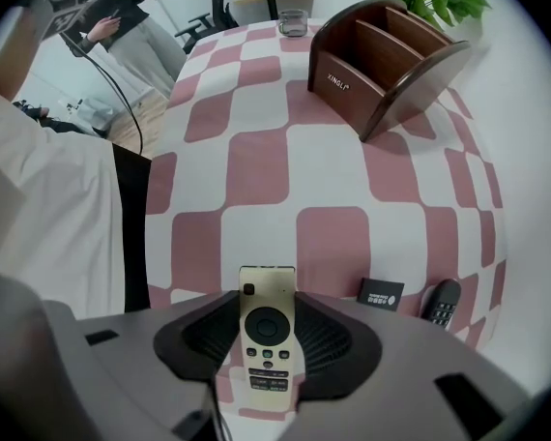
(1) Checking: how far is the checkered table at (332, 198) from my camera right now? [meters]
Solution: Somewhere near 0.136 meters.
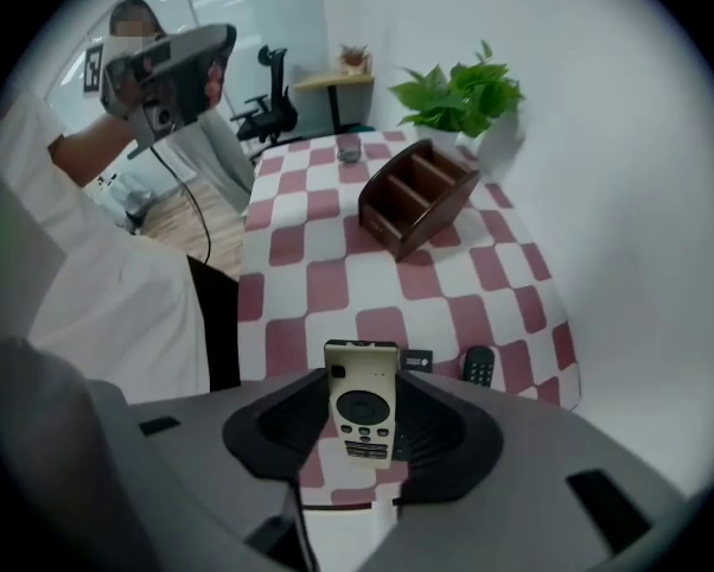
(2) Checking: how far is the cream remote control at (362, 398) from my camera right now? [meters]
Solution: Somewhere near 0.098 meters.
